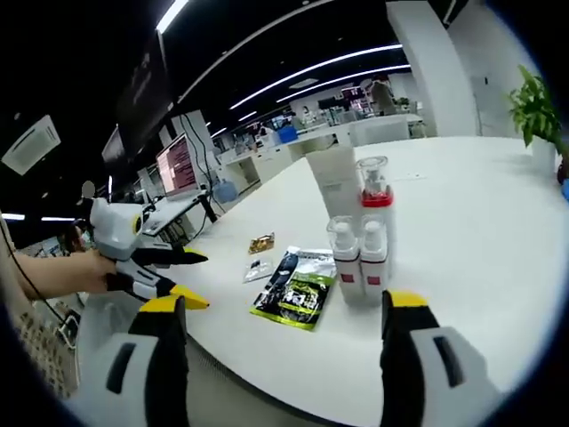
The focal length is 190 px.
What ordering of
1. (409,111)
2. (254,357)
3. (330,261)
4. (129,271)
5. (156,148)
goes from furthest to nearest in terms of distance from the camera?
(156,148), (409,111), (330,261), (254,357), (129,271)

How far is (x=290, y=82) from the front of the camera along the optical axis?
4.363 meters

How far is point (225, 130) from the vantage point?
5.068 metres

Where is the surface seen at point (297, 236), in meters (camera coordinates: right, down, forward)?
(0.033, 0.053, 0.420)

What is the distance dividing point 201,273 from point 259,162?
2.890 meters

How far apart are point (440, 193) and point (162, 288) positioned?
0.566m

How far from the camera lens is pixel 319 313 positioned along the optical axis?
222 millimetres

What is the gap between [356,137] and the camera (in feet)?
3.736

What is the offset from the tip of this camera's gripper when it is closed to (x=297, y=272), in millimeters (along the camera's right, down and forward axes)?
(14, 47, 179)

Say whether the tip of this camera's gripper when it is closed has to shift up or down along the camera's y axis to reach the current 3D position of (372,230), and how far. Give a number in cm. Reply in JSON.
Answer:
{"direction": "up", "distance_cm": 3.8}

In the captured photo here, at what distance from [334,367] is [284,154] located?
283.3cm

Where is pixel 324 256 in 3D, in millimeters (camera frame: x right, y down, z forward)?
(76, 79, 322)

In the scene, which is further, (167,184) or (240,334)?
(167,184)

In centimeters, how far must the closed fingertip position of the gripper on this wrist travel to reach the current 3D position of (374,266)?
9.5

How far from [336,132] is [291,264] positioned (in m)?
2.377

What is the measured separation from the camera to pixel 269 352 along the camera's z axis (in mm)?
191

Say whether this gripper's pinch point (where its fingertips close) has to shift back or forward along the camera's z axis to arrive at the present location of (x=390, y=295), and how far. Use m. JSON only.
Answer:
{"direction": "back", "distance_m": 0.039}

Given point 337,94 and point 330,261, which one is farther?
point 337,94

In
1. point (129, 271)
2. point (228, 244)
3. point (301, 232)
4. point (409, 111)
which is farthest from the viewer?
point (409, 111)

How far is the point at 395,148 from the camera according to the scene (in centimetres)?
76.1

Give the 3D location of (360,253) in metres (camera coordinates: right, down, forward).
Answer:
(0.083, 0.043, 0.185)

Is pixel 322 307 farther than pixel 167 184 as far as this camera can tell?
No

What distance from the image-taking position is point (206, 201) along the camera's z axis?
813mm

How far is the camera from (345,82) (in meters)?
4.129

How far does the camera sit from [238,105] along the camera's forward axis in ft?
15.961

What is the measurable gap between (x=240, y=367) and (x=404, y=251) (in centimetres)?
30.1

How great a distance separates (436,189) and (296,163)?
891 mm
